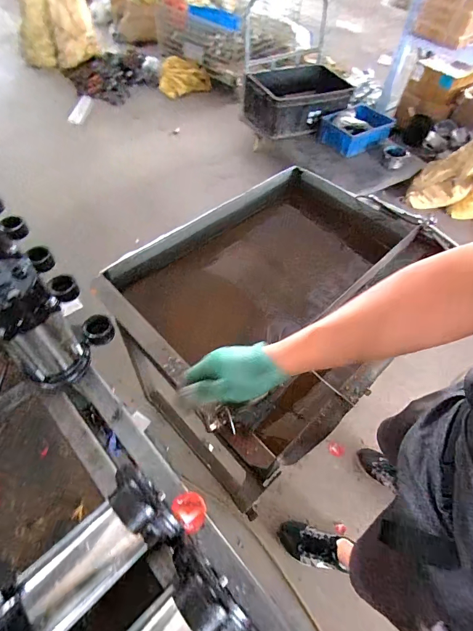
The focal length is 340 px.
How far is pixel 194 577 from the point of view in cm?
35.8

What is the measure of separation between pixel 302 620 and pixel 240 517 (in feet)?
1.067

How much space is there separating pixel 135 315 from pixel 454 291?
0.558m

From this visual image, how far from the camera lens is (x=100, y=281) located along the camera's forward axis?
2.468ft

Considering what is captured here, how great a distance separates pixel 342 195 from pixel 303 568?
3.840ft

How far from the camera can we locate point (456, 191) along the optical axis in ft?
6.632

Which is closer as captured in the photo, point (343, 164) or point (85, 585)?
point (85, 585)

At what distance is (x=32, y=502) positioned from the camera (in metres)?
0.516

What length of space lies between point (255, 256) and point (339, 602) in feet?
3.607

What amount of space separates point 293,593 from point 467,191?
7.153ft

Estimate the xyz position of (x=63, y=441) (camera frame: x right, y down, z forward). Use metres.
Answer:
(-0.283, 0.205, 0.562)

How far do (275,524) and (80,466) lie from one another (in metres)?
0.876

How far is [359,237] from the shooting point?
3.334 feet

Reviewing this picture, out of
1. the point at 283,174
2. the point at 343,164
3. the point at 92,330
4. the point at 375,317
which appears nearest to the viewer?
the point at 375,317

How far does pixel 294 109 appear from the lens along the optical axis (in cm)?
204.0

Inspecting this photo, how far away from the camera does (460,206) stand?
202.4 cm

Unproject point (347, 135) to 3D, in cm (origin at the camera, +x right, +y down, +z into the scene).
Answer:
(67.5, -109.3, 209.0)

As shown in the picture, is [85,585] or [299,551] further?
[299,551]

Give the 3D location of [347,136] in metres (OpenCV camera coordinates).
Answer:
(0.674, -1.084, 2.087)

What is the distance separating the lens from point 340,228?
1.027 meters

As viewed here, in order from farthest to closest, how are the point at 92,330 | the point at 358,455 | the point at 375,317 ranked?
the point at 358,455 > the point at 92,330 > the point at 375,317

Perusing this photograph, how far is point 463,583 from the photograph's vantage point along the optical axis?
374mm

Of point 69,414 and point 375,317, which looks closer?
point 375,317
